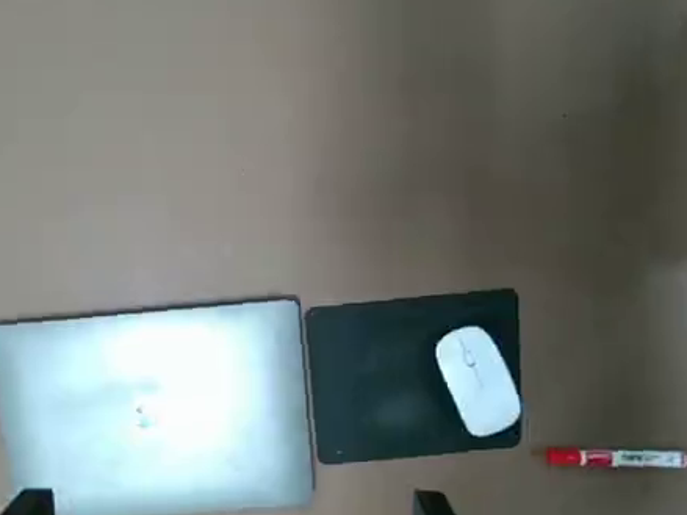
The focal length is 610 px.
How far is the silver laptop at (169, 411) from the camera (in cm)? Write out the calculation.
Physical span ~ 30.4 cm
Opposite edges: (2, 425), (306, 401)
Span in the image = sqrt((306 - 2)**2 + (425 - 401)**2) = 305 px
Depth = focal length * physical span / span in the image = 610 * 30.4 / 305 = 60.8 cm
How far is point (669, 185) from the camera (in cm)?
57.1
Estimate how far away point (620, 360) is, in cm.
60.0
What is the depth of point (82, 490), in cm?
61.4
